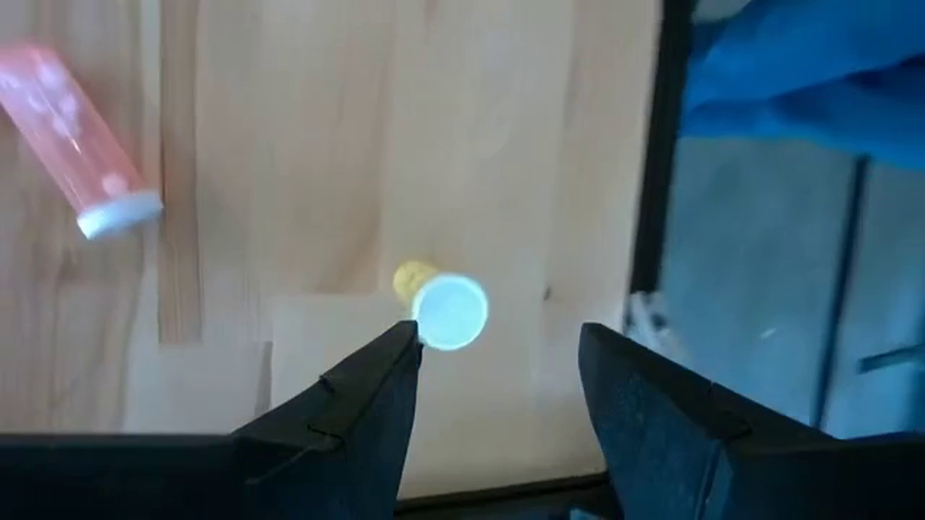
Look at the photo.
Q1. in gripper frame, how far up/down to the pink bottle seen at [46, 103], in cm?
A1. Up: 5.3 centimeters.

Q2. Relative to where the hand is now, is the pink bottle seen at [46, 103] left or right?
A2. Left.

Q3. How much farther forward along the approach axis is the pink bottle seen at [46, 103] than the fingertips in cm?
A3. 8.1 centimeters.

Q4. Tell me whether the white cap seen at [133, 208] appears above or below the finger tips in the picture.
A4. Above.

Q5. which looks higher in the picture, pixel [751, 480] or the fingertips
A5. The fingertips.

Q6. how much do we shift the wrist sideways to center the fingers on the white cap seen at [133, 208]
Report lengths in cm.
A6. Left: 13.0 centimeters.

